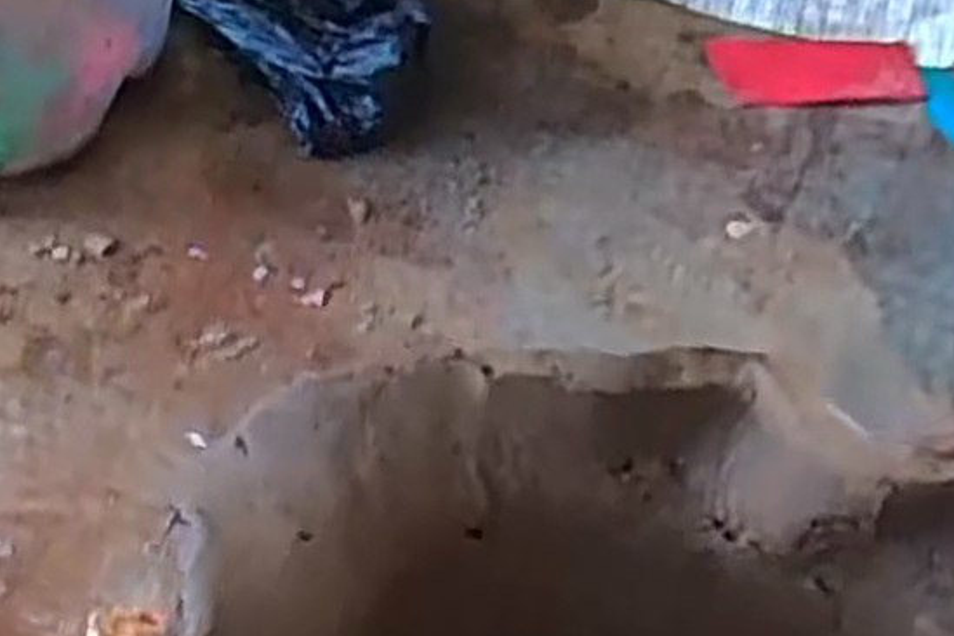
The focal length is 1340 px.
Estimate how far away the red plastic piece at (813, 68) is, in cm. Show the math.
Edge pixels: (707, 68), (922, 77)
Real span ≈ 11.7 cm
Span in the image = √((922 − 707)² + (77 − 68)²) = 215 px
Depth = focal length × real span / span in the image = 1340 × 11.7 / 215 = 72.9 cm
